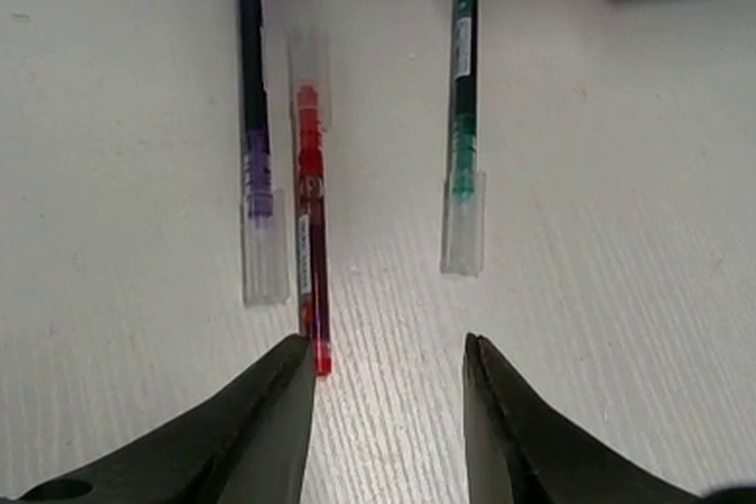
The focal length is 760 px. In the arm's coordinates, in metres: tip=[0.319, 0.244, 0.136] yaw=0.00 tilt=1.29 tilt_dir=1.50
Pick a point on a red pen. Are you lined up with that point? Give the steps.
Red pen: at (309, 51)
Going straight down, the gripper lands at: (316, 450)
Error right in the picture: about -0.013 m
Error up in the picture: about 0.159 m
Picture right, in the arm's axes = (cos(yaw), sin(yaw)) = (cos(0.00), sin(0.00)) = (1.000, 0.000)
Picture up, in the arm's axes = (-sin(yaw), cos(yaw)) = (0.000, 1.000)
Move = error right * picture right + error up * picture up = -0.013 * (1.000, 0.000) + 0.159 * (0.000, 1.000) = (-0.013, 0.159) m
Goal = tip + move = (0.319, 0.244) + (-0.013, 0.159) = (0.306, 0.403) m
Distance to move = sqrt((-0.013)^2 + 0.159^2) = 0.160 m
Lined up (within 0.02 m)? 0.160 >= 0.02, so no
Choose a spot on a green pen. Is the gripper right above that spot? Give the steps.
Green pen: at (464, 187)
Going straight down, the gripper lands at: (316, 450)
Error right in the picture: about 0.051 m
Error up in the picture: about 0.104 m
Picture right, in the arm's axes = (cos(yaw), sin(yaw)) = (cos(0.00), sin(0.00)) = (1.000, 0.000)
Picture up, in the arm's axes = (-sin(yaw), cos(yaw)) = (0.000, 1.000)
Move = error right * picture right + error up * picture up = 0.051 * (1.000, 0.000) + 0.104 * (0.000, 1.000) = (0.051, 0.104) m
Goal = tip + move = (0.319, 0.244) + (0.051, 0.104) = (0.370, 0.348) m
Distance to move = sqrt(0.051^2 + 0.104^2) = 0.116 m
Lined up (within 0.02 m)? 0.116 >= 0.02, so no
